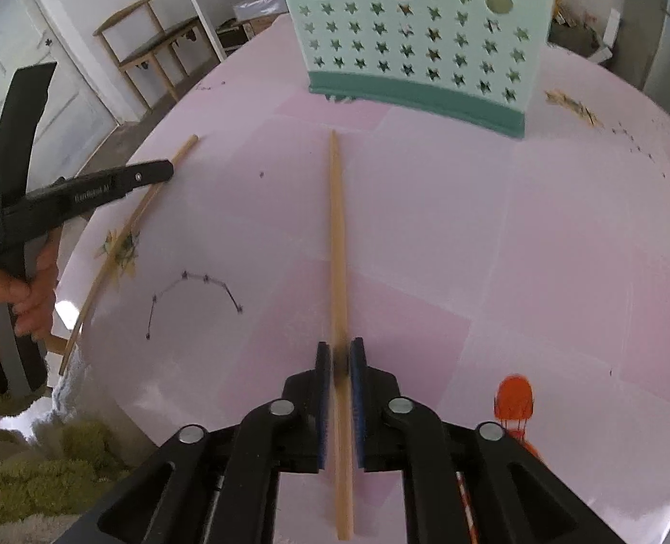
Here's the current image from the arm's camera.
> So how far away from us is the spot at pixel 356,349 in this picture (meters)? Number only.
0.110
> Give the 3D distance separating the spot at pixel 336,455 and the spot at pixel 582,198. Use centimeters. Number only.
21.4
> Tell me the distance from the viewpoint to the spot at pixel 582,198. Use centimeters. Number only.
14.3
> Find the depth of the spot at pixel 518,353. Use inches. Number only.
4.6
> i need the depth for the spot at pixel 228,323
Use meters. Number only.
0.148
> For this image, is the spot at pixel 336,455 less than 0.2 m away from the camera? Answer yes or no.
Yes.
